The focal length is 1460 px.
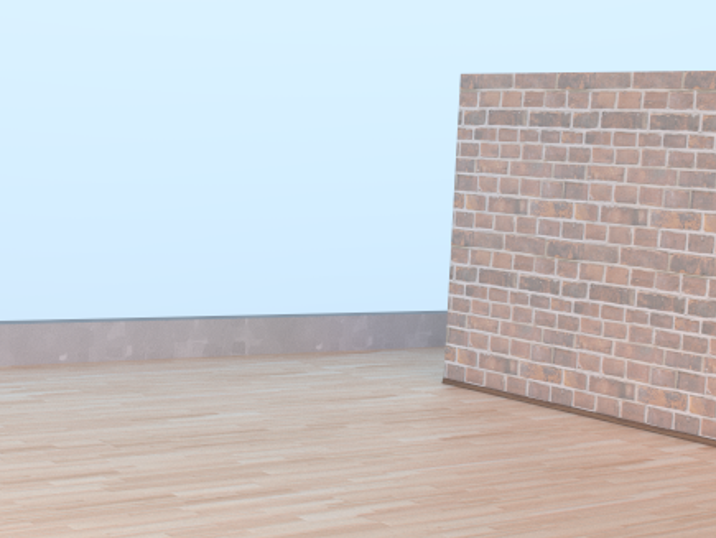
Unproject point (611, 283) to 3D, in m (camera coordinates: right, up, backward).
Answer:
(0.77, -0.04, -4.39)

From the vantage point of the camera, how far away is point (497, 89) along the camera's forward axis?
190 inches

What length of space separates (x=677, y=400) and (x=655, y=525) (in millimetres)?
1138

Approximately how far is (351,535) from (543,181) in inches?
78.7

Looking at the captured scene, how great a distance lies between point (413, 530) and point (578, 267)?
1.73m

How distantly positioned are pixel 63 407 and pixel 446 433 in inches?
43.1

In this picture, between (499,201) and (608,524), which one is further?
(499,201)

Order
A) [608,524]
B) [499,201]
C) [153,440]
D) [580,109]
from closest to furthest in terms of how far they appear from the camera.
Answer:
1. [608,524]
2. [153,440]
3. [580,109]
4. [499,201]

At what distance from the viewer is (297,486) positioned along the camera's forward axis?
334cm

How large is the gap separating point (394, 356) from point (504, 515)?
8.49 ft

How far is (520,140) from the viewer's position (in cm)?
473

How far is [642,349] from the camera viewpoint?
4.29 m

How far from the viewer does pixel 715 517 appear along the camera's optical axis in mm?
3185

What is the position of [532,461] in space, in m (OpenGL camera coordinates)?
(0.45, -0.50, -3.74)

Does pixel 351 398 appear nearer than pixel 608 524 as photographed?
No

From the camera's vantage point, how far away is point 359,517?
3.07m

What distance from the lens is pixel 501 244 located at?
480cm

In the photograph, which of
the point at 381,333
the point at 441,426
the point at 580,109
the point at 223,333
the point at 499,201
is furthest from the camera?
the point at 381,333

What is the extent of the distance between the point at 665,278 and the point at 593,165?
0.46 metres

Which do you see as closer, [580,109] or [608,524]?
[608,524]

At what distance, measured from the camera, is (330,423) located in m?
4.16

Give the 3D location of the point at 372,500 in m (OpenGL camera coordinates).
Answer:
(0.03, -0.51, -3.22)

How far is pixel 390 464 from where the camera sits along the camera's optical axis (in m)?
3.62
